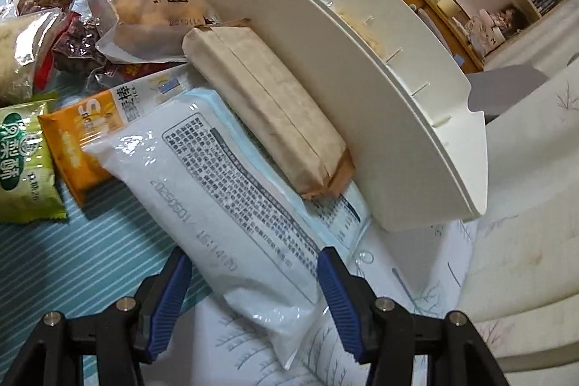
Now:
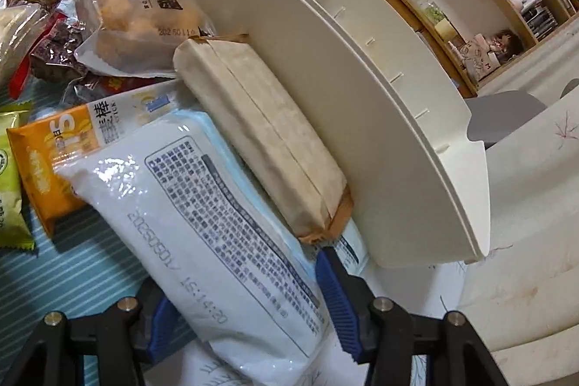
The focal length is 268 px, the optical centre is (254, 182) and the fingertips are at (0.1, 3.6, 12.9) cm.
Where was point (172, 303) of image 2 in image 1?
[188, 256]
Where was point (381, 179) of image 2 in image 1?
[376, 142]
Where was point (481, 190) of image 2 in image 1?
[478, 156]
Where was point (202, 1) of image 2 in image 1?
out of view
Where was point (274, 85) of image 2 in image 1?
[275, 63]
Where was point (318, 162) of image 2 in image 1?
[316, 128]
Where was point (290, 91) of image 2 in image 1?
[290, 67]
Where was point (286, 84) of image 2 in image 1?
[286, 61]
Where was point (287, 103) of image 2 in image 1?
[287, 78]
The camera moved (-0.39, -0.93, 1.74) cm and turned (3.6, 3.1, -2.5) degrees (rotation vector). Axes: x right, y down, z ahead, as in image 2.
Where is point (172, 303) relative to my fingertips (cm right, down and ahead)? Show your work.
Match in image 1: (188, 256)
Lens distortion: too large to triangulate
Estimated depth ≈ 8.6 cm
Right of the camera ≈ -2.9 cm
Down from the camera ≈ 4.3 cm
From the fingertips = (right, down, depth) − fingertips = (-2.9, 4.3, 8.6) − (0.1, 3.6, 12.9) = (-3.0, 0.7, -4.3) cm
Is that point where the fingertips would close? maybe
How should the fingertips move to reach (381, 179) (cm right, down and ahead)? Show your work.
Match in image 1: (376, 142)
Lens distortion: small
With the camera's turn undone = (376, 142) rotated by (-3.6, -3.1, 2.5) degrees = (359, 165)
Shift in x = 359 − 381 = -22 px
Pixels from centre = 359 − 254 = 105 px
Depth = (focal length × move right − pixels from centre × move ahead) ÷ shift = (268 × (-0.39) − 105 × 1.74) ÷ (-22) = (-104.52 − 182.7) ÷ (-22) = -287.22 ÷ (-22) = 13.1 cm
Right of the camera ≈ 6.8 cm
Down from the camera ≈ -0.1 cm
From the fingertips = (right, down, depth) − fingertips = (6.8, -0.1, 13.1) − (0.1, 3.6, 12.9) = (6.7, -3.7, 0.2) cm
Is that point where the fingertips would close? no
